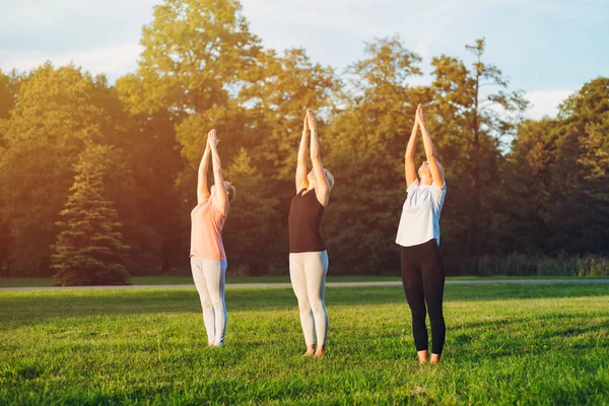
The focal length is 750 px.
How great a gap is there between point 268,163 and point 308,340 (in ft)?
131

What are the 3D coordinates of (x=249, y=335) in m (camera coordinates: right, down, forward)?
(-0.74, 1.78, 10.03)

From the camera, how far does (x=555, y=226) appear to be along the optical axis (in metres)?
49.8

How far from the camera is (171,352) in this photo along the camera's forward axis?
26.2 ft

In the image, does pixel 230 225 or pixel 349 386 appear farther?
pixel 230 225

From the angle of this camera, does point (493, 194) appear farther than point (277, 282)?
Yes

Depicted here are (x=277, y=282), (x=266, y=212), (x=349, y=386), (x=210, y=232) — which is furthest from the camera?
(x=266, y=212)

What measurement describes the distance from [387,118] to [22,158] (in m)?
21.4

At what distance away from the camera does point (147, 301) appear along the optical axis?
1859 centimetres

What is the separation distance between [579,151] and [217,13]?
84.3 feet

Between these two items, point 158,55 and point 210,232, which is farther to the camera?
point 158,55

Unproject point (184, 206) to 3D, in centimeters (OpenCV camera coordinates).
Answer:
(-762, 22, 4738)

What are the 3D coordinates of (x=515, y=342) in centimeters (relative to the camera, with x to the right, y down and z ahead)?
(252, 167, 897)

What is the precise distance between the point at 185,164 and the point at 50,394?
45.2 m

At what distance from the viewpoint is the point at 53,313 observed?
1462 cm

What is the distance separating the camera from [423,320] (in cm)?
750

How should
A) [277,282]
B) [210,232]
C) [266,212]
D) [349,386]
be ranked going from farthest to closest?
[266,212] → [277,282] → [210,232] → [349,386]

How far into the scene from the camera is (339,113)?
1900 inches

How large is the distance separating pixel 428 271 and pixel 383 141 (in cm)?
3964

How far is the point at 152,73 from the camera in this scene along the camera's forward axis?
49.2 m

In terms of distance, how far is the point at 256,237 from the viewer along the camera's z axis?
144 feet

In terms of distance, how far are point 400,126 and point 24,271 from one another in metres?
23.7

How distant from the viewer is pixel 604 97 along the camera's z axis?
5319 cm
